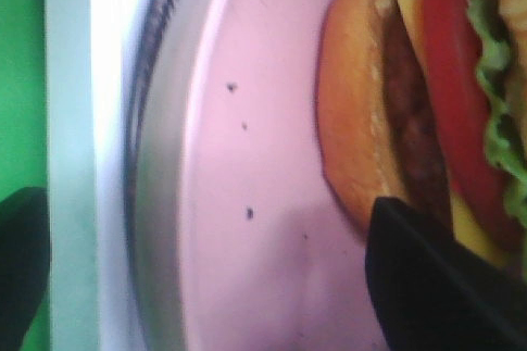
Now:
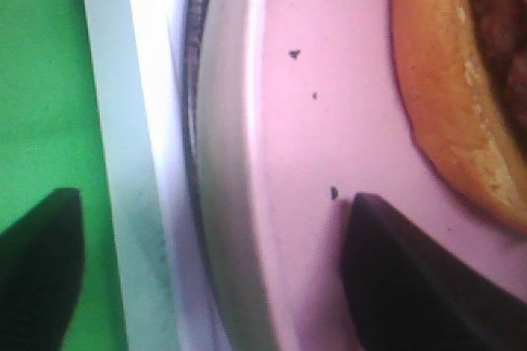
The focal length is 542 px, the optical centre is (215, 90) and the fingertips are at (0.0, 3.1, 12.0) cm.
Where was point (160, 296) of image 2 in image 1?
[86, 291]
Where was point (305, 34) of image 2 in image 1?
[244, 71]
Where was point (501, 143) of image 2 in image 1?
[392, 187]
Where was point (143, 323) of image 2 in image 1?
[68, 314]
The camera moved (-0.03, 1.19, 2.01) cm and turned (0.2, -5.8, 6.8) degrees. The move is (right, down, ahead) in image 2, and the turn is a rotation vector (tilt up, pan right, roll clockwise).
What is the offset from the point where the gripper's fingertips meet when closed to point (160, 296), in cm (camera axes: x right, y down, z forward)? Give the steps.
Match in image 1: (86, 291)
Lens distortion: small
Corrected for the turn = (86, 291) rotated by (-0.2, 5.8, -6.8) degrees = (167, 300)
Shift in x = 167 - 160 = 7 px, too small to triangulate
Depth ≈ 10.6 cm
Right of the camera = (x - centre x) * depth / focal length = (160 - 215) * 10.6 / 542 = -1.1 cm
Down from the camera = (y - centre y) * depth / focal length = (296 - 90) * 10.6 / 542 = 4.0 cm
From the fingertips = (right, down, depth) - fingertips = (-1.1, 4.0, 10.6) - (0.0, 3.1, 12.0) = (-1.1, 0.9, -1.4) cm
Between the fingers? yes
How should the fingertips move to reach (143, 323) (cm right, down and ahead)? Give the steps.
Match in image 1: (68, 314)
Lens distortion: small
Corrected for the turn = (68, 314) rotated by (-0.2, 5.8, -6.8) degrees = (152, 324)
Shift in x = 152 - 143 = 9 px, too small to triangulate
Depth ≈ 11.2 cm
Right of the camera = (x - centre x) * depth / focal length = (143 - 215) * 11.2 / 542 = -1.5 cm
Down from the camera = (y - centre y) * depth / focal length = (323 - 90) * 11.2 / 542 = 4.8 cm
From the fingertips = (right, down, depth) - fingertips = (-1.5, 4.8, 11.2) - (0.0, 3.1, 12.0) = (-1.5, 1.7, -0.8) cm
Between the fingers? maybe
